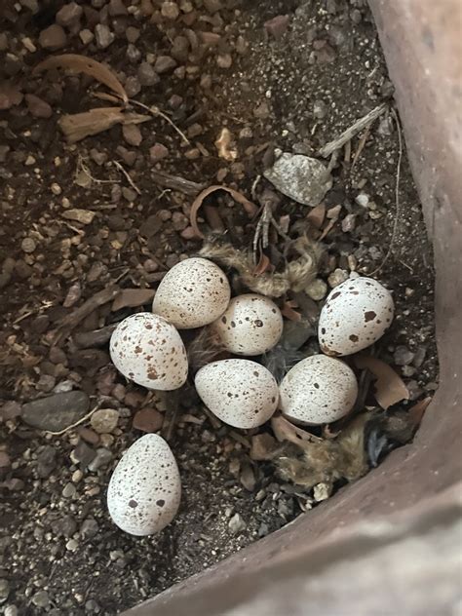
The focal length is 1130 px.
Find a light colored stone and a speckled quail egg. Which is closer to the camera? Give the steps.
Light colored stone: at (300, 178), depth: about 36.9 cm
Speckled quail egg: at (144, 487), depth: about 33.3 cm
Compare the depths: 33.3 < 36.9
Closer to the camera: speckled quail egg
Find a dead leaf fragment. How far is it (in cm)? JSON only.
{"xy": [84, 68], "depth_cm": 36.3}
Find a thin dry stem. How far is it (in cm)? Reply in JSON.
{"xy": [397, 197], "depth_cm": 35.9}
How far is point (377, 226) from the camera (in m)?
0.363
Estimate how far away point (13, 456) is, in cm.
35.0
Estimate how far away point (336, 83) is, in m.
0.366
